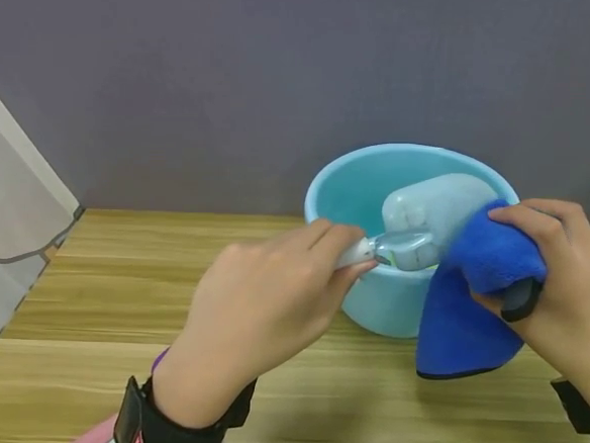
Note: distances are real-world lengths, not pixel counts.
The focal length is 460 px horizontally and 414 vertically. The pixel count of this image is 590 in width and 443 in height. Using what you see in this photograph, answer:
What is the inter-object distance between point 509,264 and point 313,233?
0.12m

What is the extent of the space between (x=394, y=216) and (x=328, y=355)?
286mm

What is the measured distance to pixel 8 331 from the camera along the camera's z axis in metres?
0.59

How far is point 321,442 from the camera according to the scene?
0.45 meters

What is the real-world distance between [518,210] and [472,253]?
4.3cm

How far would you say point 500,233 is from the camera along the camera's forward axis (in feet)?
0.92

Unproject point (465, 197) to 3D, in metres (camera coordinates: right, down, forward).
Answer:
(0.118, -0.019, 0.303)

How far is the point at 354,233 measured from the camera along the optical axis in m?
0.29

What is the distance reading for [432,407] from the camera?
0.46 meters

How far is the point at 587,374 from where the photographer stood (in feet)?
0.89

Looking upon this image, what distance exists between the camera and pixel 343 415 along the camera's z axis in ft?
1.54

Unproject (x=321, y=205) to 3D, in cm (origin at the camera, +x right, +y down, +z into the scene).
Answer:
(2.9, -1.9, 47.6)

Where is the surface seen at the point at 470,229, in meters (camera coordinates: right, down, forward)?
(0.118, 0.006, 0.294)

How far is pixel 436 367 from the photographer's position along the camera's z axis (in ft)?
1.27

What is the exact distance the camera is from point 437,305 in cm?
37.1
